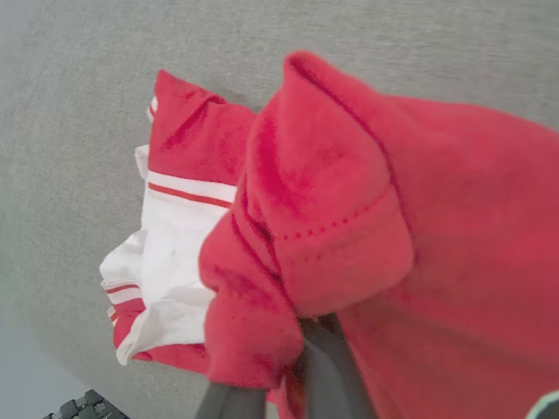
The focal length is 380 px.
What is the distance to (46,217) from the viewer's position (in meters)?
0.306

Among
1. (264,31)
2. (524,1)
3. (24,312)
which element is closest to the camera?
(524,1)

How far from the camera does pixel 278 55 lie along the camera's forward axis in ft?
0.760

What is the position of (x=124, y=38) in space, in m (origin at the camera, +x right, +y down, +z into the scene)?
(-0.124, -0.137, 0.298)

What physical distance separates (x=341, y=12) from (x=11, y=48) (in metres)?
0.344

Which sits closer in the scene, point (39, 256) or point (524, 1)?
point (524, 1)

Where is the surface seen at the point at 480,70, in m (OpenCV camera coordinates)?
(0.098, -0.068, 0.183)

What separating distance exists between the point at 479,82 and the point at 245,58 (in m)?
0.138

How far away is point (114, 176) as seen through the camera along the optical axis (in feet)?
0.906

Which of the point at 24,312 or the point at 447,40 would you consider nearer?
the point at 447,40

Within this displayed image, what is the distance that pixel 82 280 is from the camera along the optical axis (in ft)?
0.936

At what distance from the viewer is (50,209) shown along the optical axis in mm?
304

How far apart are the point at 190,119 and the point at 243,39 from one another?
2.96 inches

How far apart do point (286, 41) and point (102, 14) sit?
0.189m

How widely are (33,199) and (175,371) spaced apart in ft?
0.636

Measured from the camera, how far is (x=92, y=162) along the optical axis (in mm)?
287

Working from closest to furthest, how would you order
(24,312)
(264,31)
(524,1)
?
(524,1) < (264,31) < (24,312)

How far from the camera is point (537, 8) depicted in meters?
0.179

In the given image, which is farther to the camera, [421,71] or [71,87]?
[71,87]

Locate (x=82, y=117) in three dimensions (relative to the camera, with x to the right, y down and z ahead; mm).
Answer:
(-158, -74, 300)

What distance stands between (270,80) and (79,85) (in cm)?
18.0

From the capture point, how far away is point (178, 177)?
20.6cm

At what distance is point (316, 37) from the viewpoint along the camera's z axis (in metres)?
0.223
